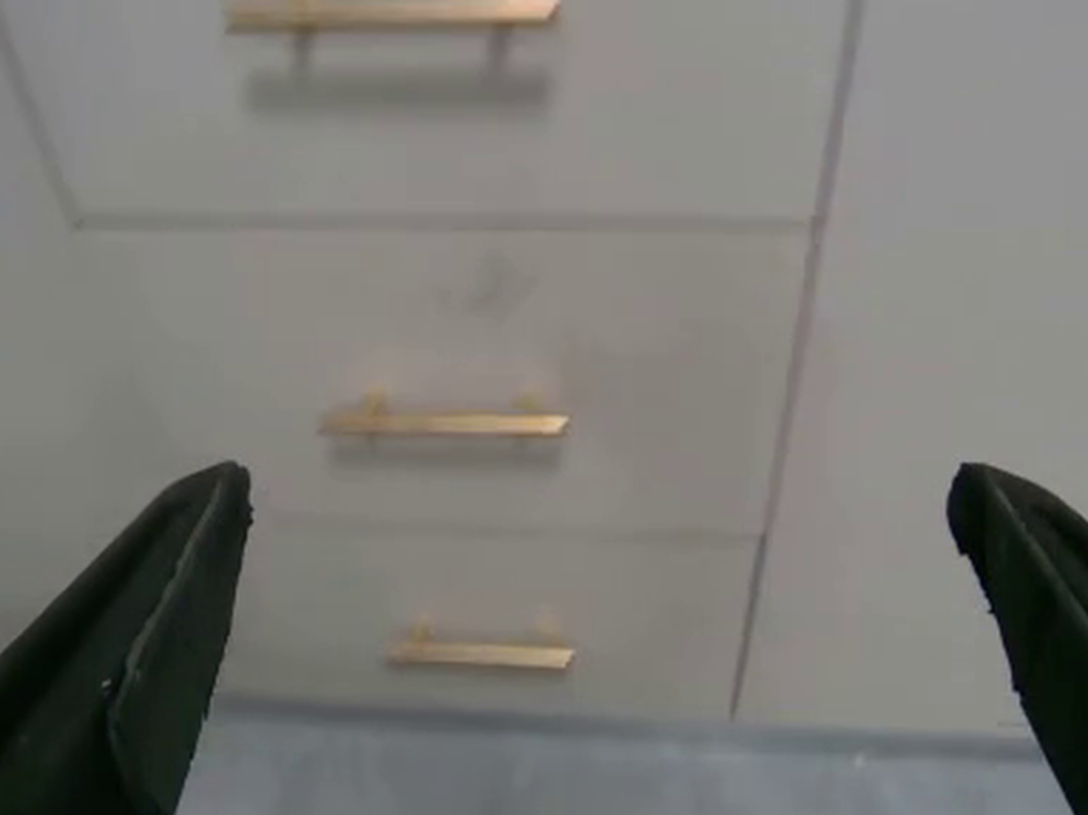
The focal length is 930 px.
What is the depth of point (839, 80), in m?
0.432
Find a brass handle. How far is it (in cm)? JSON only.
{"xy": [367, 421], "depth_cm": 59.2}
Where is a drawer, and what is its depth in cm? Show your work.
Pixel: (634, 112)
Edges: (38, 109), (828, 109)
Size in the image = 828 - 38 = 790 px
Real size ≈ 39.8 cm
Distance = focal length × real size / size in the image = 930 × 39.8 / 790 = 46.9 cm
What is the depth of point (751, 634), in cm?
71.5
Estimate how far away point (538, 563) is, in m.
0.682
